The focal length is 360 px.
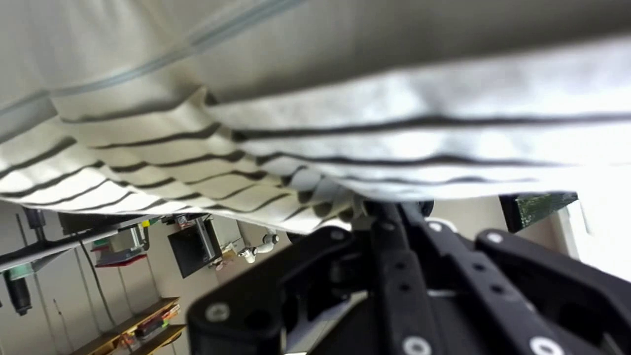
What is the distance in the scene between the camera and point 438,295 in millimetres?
96

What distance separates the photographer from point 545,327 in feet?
0.240

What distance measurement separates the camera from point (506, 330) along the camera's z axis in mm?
74

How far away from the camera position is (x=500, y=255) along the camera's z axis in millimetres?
113

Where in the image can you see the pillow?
(196, 170)

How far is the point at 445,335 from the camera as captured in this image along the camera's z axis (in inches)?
3.21

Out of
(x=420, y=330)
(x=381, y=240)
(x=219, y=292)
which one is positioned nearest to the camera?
(x=420, y=330)

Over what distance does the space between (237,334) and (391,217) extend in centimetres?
7.2

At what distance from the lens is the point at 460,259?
0.329 ft

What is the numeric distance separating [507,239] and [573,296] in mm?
24

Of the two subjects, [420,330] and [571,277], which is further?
[571,277]

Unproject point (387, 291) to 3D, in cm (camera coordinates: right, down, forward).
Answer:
(1.6, 2.7, 8.6)

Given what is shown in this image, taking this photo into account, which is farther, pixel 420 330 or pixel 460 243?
pixel 460 243

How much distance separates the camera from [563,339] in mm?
71

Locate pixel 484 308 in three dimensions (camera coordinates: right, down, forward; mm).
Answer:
(38, 30, 83)

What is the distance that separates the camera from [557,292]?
103 mm
